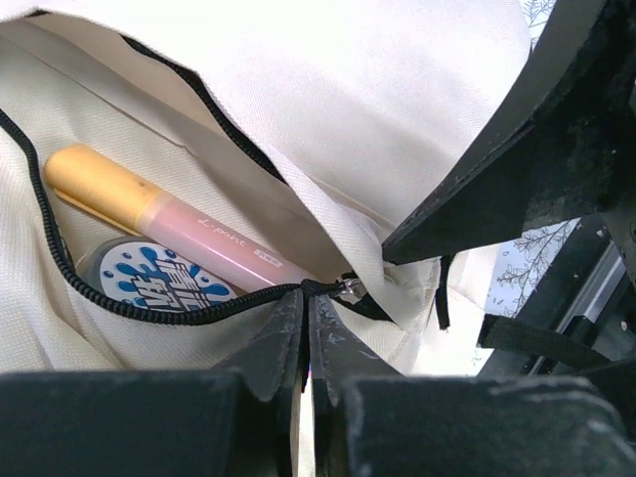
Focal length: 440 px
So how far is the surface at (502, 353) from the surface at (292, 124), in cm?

23.2 cm

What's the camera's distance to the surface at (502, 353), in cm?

32.1 cm

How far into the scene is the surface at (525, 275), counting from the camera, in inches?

13.0 in

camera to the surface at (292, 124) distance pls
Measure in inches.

8.1 in

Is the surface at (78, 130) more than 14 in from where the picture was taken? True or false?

False

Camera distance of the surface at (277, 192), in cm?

19.5 cm

